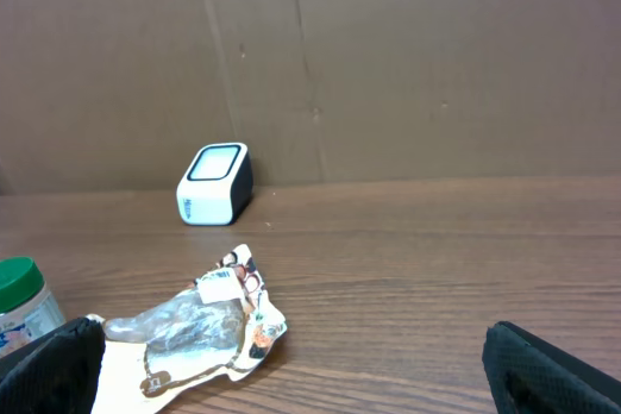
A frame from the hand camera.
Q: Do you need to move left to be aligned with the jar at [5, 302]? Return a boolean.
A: True
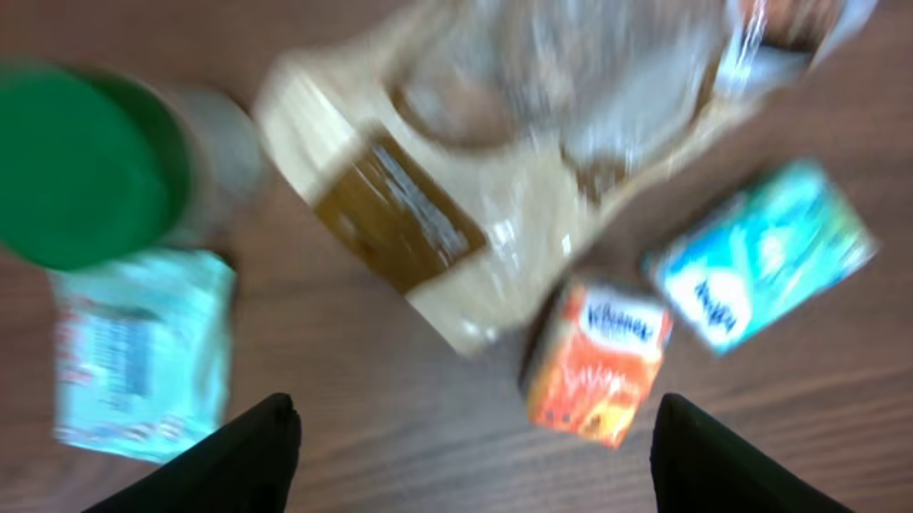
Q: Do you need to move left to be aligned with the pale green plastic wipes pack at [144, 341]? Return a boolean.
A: True
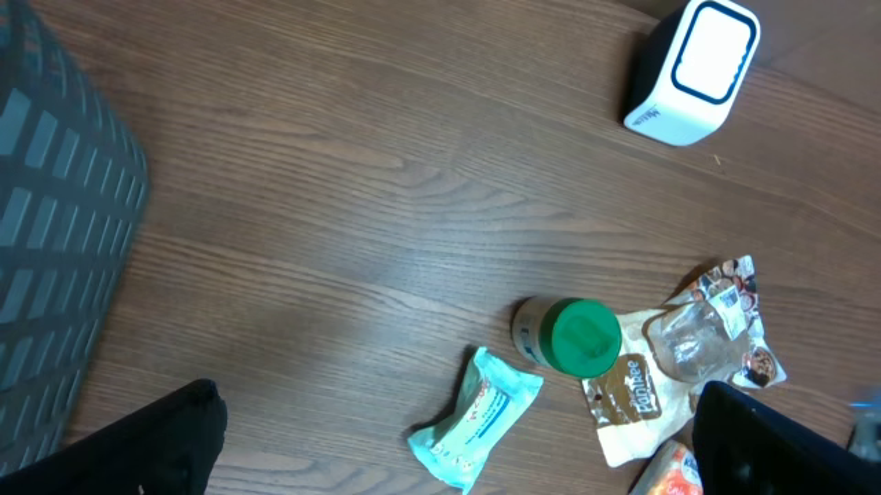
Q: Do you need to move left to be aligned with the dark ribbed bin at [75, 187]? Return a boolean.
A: True
